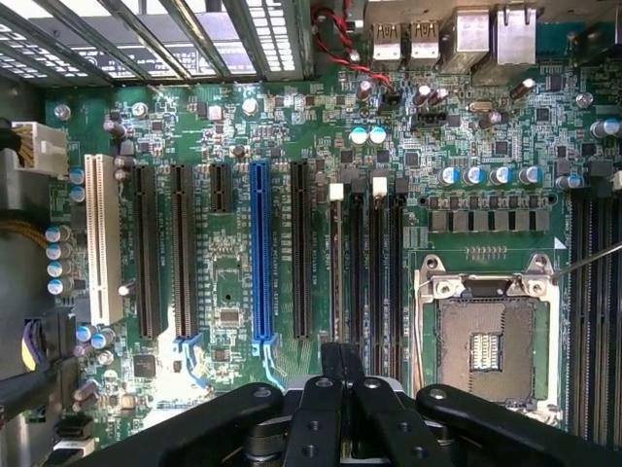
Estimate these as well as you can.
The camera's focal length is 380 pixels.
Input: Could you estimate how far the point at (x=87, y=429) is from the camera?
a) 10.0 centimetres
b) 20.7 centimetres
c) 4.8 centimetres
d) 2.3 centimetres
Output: b)
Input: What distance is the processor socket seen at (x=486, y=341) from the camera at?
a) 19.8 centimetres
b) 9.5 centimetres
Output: a)
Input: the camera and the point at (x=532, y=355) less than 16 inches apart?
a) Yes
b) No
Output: a)
